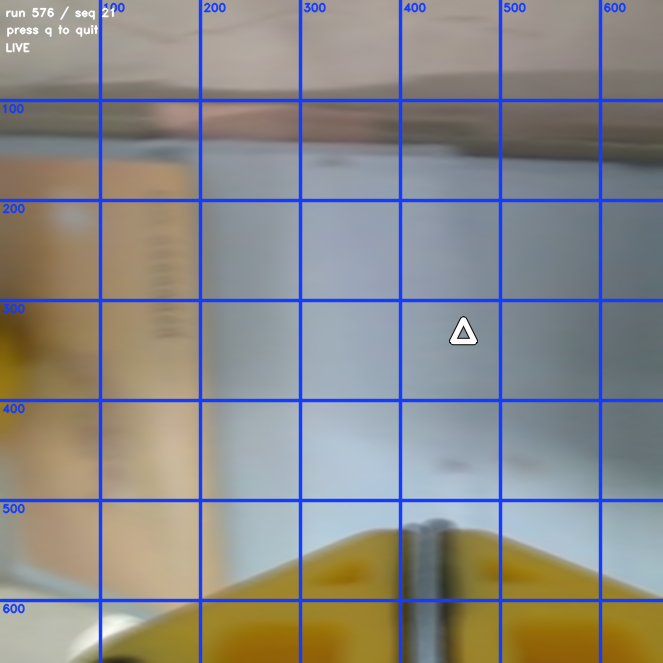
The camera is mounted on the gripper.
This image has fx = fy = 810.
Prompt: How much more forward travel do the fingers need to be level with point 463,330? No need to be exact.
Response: 4 centimeters

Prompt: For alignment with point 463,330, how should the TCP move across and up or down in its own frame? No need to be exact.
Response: right 1 centimeter, up 1 centimeter

